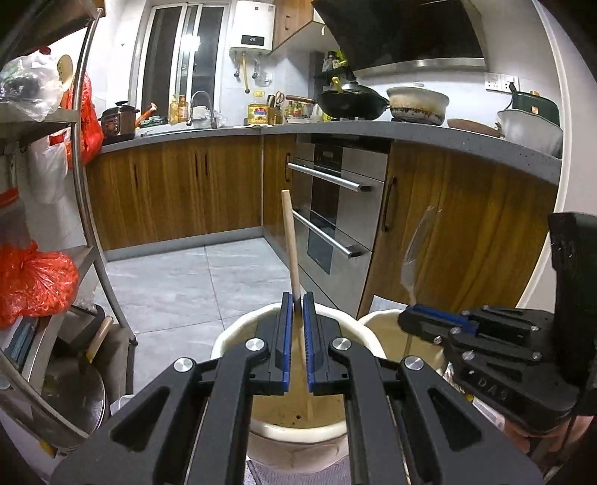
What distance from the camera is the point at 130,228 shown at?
3.993 ft

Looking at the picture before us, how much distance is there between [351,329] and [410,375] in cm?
5.3

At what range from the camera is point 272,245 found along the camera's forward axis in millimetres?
1529

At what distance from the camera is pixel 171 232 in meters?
1.369

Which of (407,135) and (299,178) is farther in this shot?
(299,178)

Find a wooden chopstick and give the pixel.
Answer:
(290,238)

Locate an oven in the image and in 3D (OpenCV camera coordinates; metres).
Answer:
(336,209), at (0.142, -0.124, 0.789)

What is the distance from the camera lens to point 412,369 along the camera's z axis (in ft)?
0.209

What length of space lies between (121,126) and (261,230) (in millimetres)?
1270

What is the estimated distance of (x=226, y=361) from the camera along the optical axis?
0.070 meters

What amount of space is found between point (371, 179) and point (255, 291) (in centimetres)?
80.8

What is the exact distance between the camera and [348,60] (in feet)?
3.511

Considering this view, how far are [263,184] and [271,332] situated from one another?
1503 mm

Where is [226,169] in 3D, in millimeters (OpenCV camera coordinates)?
(-440, -478, 1364)

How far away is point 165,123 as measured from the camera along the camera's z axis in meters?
1.500

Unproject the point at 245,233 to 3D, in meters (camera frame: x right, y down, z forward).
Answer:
(-0.360, -0.081, 1.613)

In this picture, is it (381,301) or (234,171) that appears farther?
(234,171)

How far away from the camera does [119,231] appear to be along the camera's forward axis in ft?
3.897

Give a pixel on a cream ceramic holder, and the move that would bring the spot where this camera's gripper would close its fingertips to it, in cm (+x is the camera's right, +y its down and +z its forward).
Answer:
[231,336], offset (-3.3, 1.3, -2.1)
